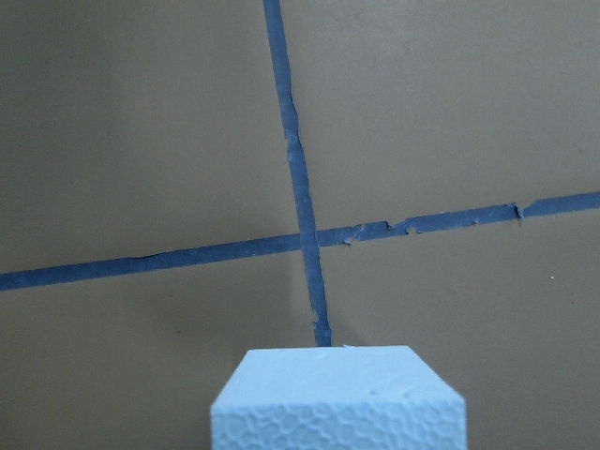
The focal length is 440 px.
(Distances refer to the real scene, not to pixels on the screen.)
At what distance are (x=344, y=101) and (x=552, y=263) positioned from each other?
0.157 metres

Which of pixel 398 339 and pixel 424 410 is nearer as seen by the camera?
pixel 424 410

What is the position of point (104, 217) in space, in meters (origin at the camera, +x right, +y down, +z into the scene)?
(-0.113, -0.006, 0.252)

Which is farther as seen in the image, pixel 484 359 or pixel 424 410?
pixel 484 359

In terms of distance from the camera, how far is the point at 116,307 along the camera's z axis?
250 mm

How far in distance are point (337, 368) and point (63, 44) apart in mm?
243

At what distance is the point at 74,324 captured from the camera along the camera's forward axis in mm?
248

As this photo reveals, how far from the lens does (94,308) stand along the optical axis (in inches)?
9.81

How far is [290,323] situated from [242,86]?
14.2 centimetres

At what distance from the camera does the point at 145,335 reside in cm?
24.9

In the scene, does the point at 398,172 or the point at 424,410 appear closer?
the point at 424,410

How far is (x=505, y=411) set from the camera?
25.3 cm

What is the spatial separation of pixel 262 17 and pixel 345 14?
0.165 feet

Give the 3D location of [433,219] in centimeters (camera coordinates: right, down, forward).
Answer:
(7.9, -0.5, 25.8)

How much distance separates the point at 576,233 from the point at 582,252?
0.039 feet

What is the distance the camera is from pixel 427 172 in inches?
10.22

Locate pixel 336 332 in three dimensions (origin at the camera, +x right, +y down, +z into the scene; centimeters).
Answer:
(2.1, 6.1, 25.2)

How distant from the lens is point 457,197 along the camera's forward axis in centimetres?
25.9

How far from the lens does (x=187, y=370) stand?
0.249m

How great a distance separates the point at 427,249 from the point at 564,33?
16.0 cm

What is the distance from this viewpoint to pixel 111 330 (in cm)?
24.9
